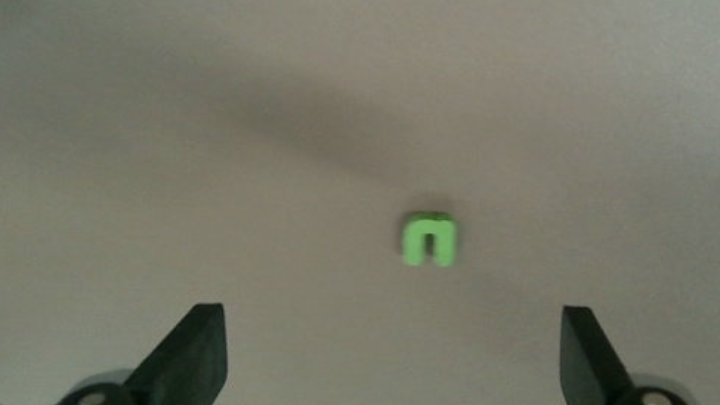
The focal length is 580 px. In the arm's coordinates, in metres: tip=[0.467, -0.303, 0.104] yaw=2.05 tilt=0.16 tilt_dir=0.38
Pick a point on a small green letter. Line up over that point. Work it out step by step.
Small green letter: at (435, 225)
Going straight down, the gripper lands at: (410, 196)
Offset right in the picture ≈ 0.012 m
Offset up in the picture ≈ -0.012 m
Picture right, in the arm's axes = (cos(yaw), sin(yaw)) = (cos(2.05), sin(2.05)) = (-0.461, 0.887)
Picture up, in the arm's axes = (-sin(yaw), cos(yaw)) = (-0.887, -0.461)
Move = offset right × picture right + offset up × picture up = 0.012 × (-0.461, 0.887) + (-0.012) × (-0.887, -0.461) = (0.005, 0.016) m
New position = tip + move = (0.467, -0.303) + (0.005, 0.016) = (0.472, -0.287) m
Distance to move = √(0.005² + 0.016²) = 0.017 m
Lined up already (within 0.02 m)? 0.017 < 0.02, so yes
